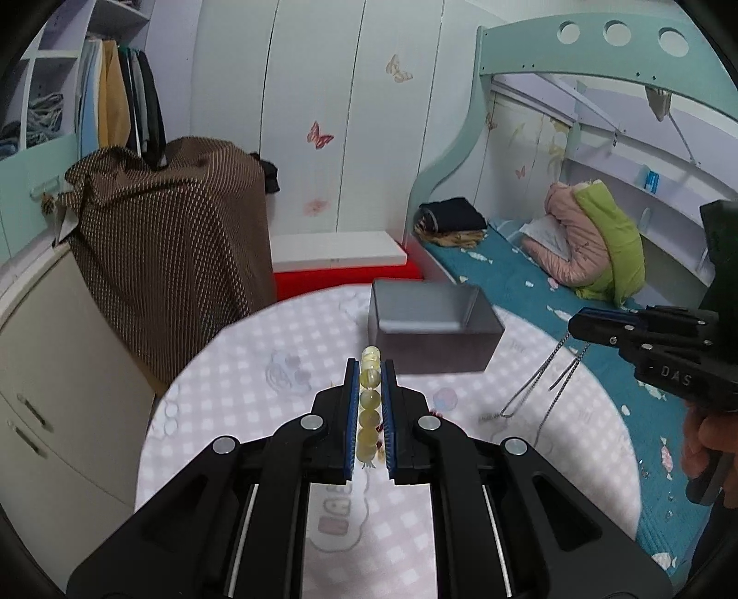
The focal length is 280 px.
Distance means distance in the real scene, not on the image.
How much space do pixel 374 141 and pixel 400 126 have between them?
15.6cm

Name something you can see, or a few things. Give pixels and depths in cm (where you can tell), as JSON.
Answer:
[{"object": "grey open box", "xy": [433, 331], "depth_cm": 27.4}, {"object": "bed", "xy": [531, 285], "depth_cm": 110.3}, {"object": "yellow bead bracelet", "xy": [369, 400]}, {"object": "brown dotted cover", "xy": [170, 240], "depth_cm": 51.8}, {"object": "round table", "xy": [258, 368], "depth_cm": 29.5}]

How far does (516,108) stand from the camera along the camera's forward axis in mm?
1219

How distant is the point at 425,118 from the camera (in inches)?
47.11

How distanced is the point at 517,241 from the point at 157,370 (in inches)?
70.14

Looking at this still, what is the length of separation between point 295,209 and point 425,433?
1.384 m

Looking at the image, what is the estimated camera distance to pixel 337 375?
11.84 inches

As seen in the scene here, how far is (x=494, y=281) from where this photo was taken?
108.8cm

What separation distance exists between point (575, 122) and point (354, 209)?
1.685 m

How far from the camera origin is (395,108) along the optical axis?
3.739 ft

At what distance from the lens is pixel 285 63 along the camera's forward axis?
2.916 feet

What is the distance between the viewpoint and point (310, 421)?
0.236 ft

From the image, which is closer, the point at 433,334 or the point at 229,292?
the point at 433,334

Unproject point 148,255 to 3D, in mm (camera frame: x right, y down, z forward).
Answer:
(-533, -100, 525)

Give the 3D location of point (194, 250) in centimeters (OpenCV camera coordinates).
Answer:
(-38.6, -10.2, 53.3)

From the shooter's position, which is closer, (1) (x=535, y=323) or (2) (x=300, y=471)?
(2) (x=300, y=471)

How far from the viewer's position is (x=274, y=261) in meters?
1.129

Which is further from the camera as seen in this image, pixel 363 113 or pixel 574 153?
pixel 574 153
